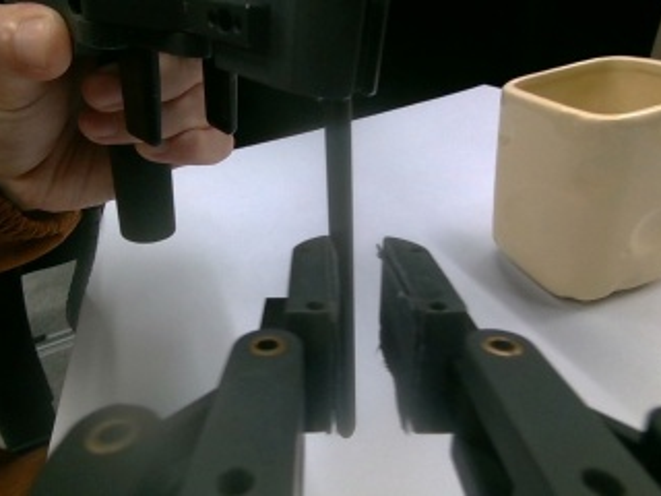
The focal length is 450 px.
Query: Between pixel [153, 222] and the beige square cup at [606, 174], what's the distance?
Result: 8.0 inches
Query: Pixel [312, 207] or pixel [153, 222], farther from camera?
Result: pixel [312, 207]
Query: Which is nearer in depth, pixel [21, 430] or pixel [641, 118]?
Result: pixel [641, 118]
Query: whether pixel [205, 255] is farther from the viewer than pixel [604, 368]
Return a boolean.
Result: true
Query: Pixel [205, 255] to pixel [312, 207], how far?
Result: 4.0 inches
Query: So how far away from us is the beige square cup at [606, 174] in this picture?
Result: 8.1 inches
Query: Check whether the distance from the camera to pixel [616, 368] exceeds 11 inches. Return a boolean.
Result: false
